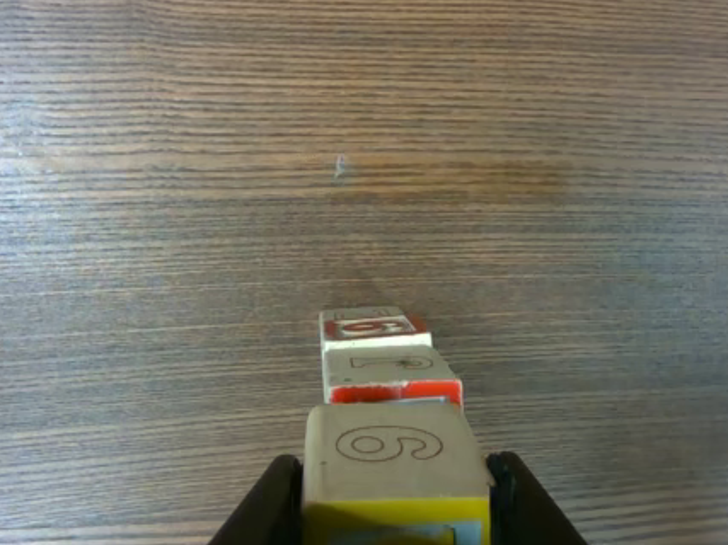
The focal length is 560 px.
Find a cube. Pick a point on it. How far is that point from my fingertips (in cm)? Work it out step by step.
Where the fingertips would meet: pixel (395, 486), depth ≈ 9.5 cm
Cube: pixel (396, 476), depth ≈ 8.5 cm
Ahead = object depth − fingertip depth = 8.5 − 9.5 = -1.0 cm
Right of the fingertips ≈ 0.0 cm
Down from the fingertips ≈ -0.5 cm
Distance = √(ahead² + right² + down²) = √((-1.0)² + 0.0² + (-0.5)²) = 1.1 cm
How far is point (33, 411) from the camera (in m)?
0.19
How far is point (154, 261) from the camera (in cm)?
19.3
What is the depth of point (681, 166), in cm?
21.7
